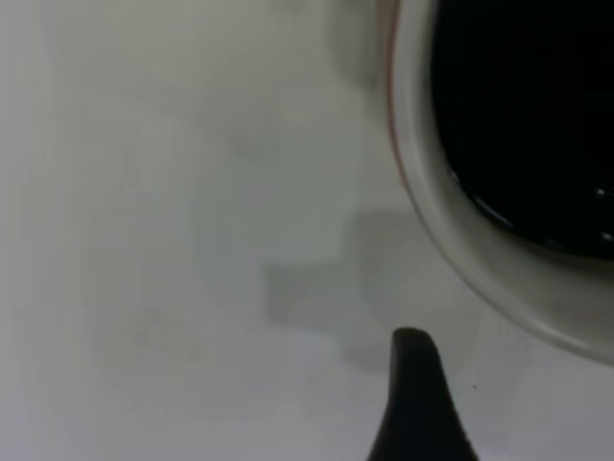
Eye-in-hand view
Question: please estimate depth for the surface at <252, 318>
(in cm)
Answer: ~22.2 centimeters.

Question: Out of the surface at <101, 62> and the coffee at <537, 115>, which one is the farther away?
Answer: The surface at <101, 62>.

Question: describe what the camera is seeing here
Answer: a round container with a pale rim, cut off by the right edge, holds something very dark that looks like liquid. it's on a plain light surface with some soft shadows. a dark, rounded finger, probably the gripper's, pokes up from the bottom edge.

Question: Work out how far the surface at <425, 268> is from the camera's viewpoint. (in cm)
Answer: ~19.8 centimeters.

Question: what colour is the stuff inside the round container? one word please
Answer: black

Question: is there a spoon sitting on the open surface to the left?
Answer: no, that area is empty

